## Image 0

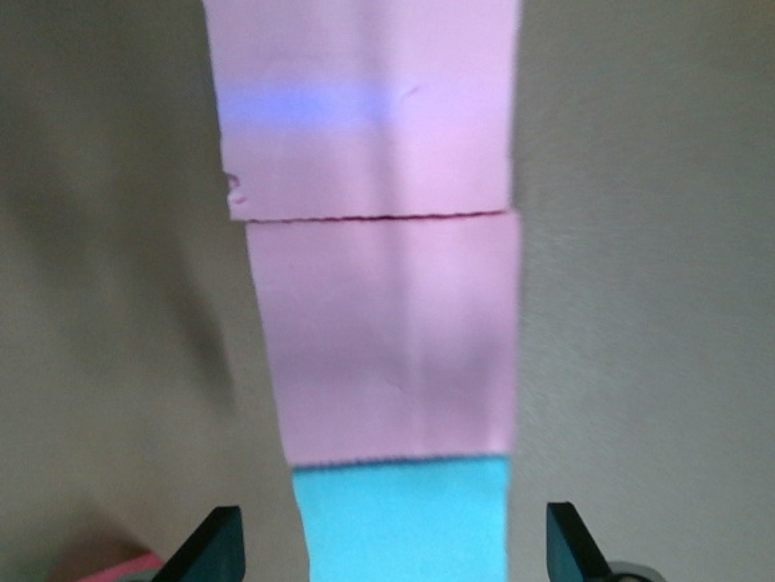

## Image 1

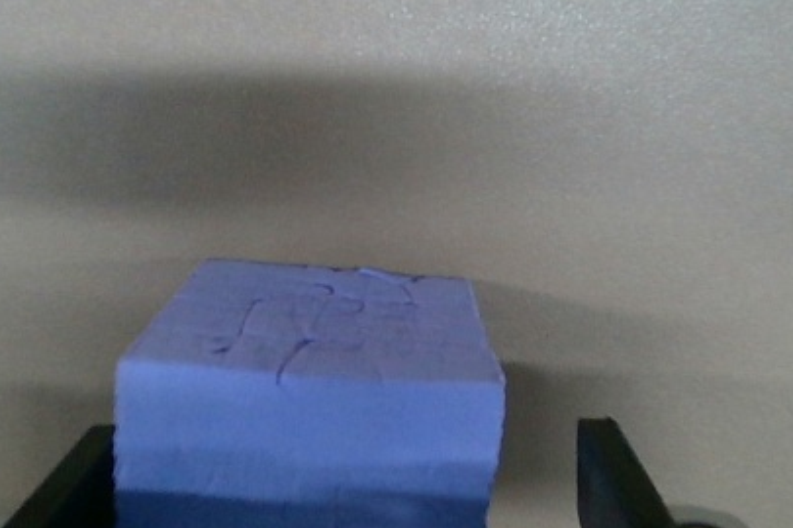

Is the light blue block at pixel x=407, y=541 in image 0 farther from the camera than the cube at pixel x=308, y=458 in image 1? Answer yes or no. yes
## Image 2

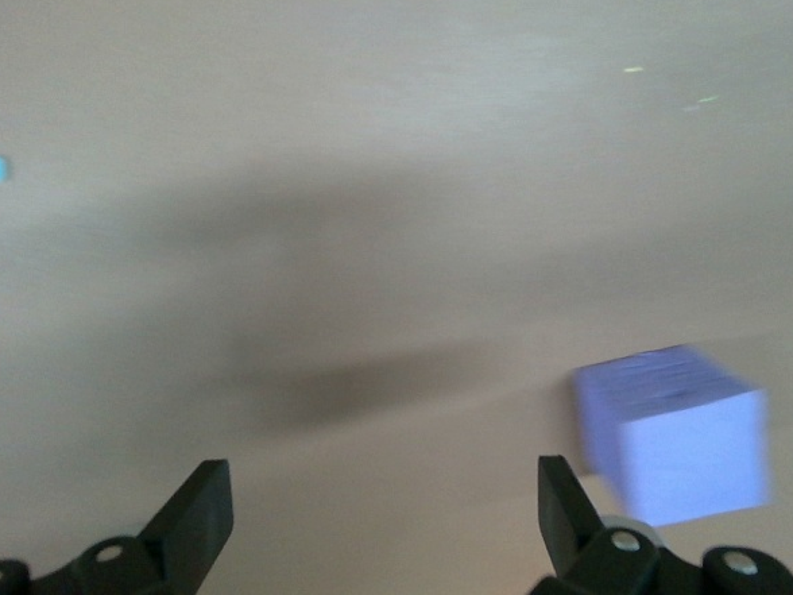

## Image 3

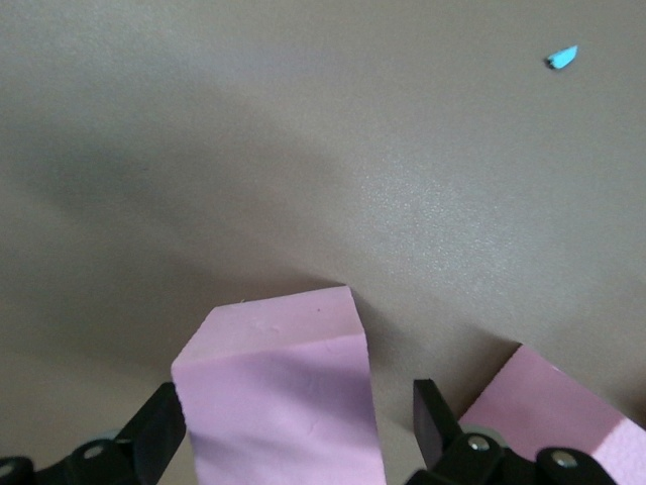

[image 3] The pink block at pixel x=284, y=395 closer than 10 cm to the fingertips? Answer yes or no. yes
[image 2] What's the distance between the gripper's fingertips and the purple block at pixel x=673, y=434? 14.3 cm
